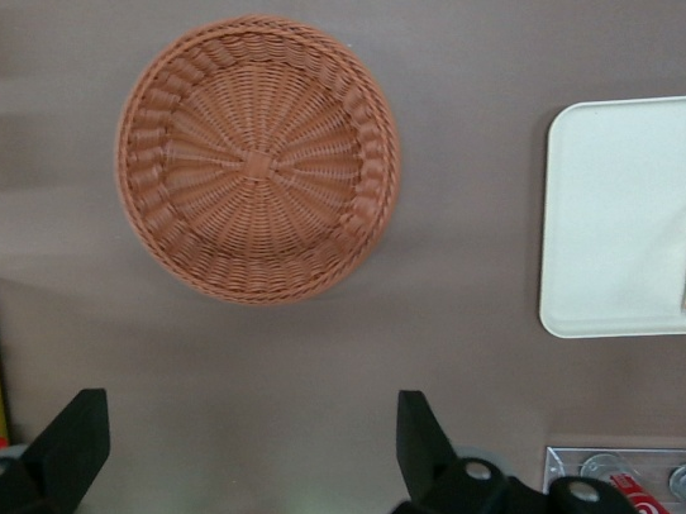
- does the tool need to go right to center on the basket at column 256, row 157
(yes/no)
- no
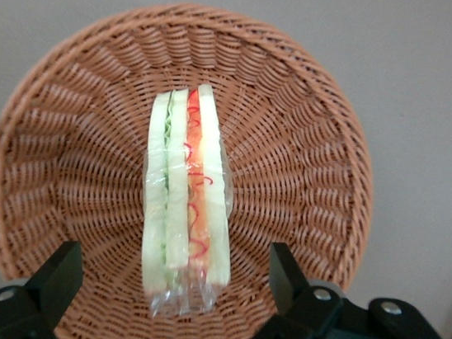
- does the tool need to go right to center on the basket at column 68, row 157
(yes/no)
- no
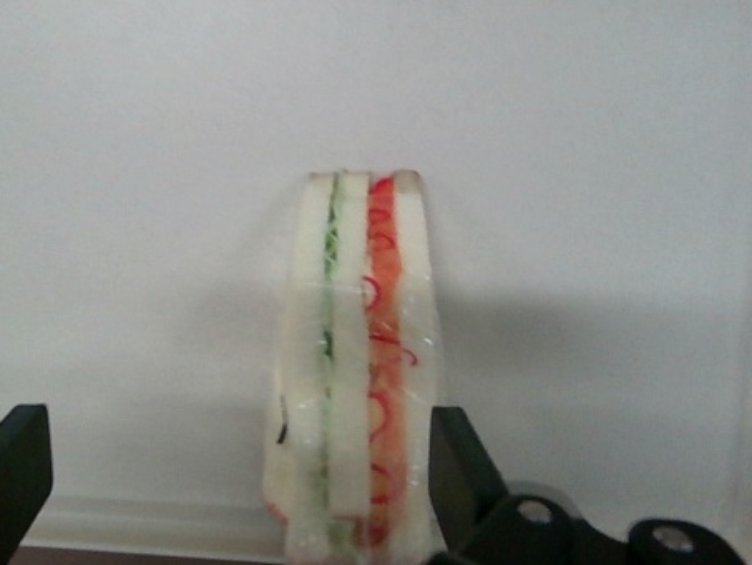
- does the tool need to go right to center on the sandwich at column 354, row 368
(yes/no)
- yes
